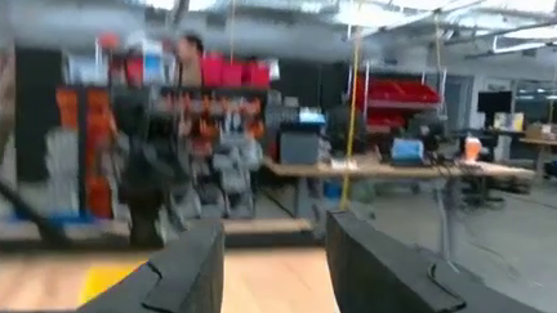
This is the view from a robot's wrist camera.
point (485,121)/point (228,86) farther from lens: Point (485,121).
lens-to-point (285,137) distance: 7.9 ft.
extra camera distance point (418,44) compared to point (499,259): 7.1 ft.
range to point (458,147): 10.7 ft.
point (325,138) camera distance: 9.7 ft.
